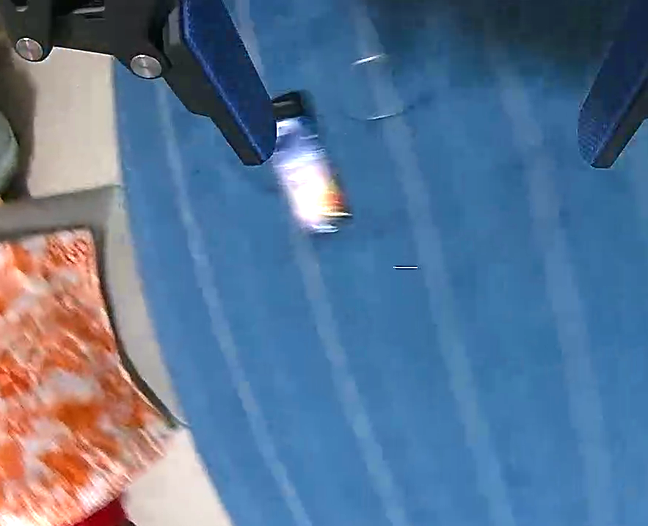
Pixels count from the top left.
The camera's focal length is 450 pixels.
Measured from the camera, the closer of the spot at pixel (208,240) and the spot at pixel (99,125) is the spot at pixel (208,240).
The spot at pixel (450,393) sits 0.24 metres from the camera.
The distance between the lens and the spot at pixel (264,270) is 0.26 metres.
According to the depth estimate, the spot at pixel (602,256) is 0.20 metres from the camera.
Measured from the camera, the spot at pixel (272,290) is 0.26 metres away.
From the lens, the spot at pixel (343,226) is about 0.24 metres away.
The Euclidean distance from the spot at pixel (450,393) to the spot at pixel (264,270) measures 0.13 metres.
